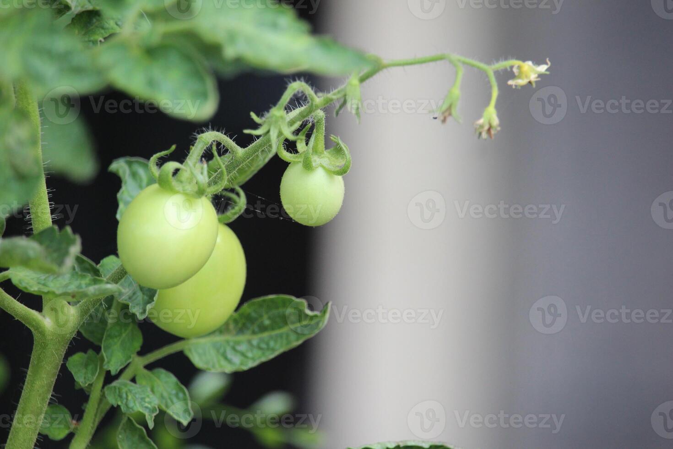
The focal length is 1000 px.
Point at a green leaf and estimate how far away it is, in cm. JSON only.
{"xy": [257, 334], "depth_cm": 35.2}
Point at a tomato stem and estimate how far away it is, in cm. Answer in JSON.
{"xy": [40, 193], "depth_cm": 30.6}
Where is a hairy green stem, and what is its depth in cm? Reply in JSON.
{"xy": [332, 96], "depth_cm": 28.1}
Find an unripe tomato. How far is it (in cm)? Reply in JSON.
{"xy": [204, 292], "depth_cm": 33.4}
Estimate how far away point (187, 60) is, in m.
0.233
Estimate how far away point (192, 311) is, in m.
0.336
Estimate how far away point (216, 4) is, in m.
0.236
